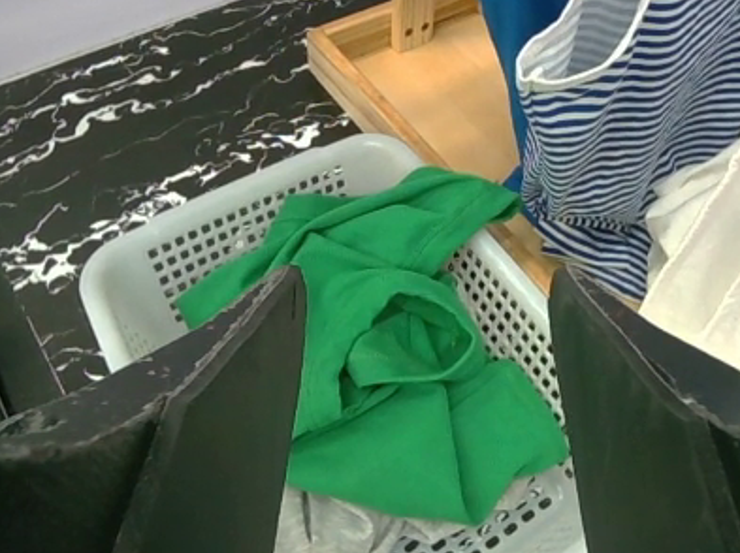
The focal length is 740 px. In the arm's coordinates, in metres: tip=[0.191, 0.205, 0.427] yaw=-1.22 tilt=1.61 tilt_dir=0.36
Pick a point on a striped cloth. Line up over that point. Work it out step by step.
Striped cloth: at (678, 85)
Where the gripper would land: below the picture
Gap right in the picture ≈ 0.144 m
Gap up in the picture ≈ 0.220 m
Picture right, in the arm's axes = (cos(yaw), sin(yaw)) = (cos(-1.22), sin(-1.22)) = (0.344, -0.939)
Picture up, in the arm's axes = (-sin(yaw), cos(yaw)) = (0.939, 0.344)
Move = gap right × picture right + gap up × picture up = 0.144 × (0.344, -0.939) + 0.220 × (0.939, 0.344) = (0.256, -0.060) m
Target = tip + move = (0.191, 0.205) + (0.256, -0.060) = (0.447, 0.145) m
Distance to move = √(0.256² + (-0.060)²) = 0.263 m
Lined up before moving (within 0.02 m)? 0.263 ≥ 0.02, so no
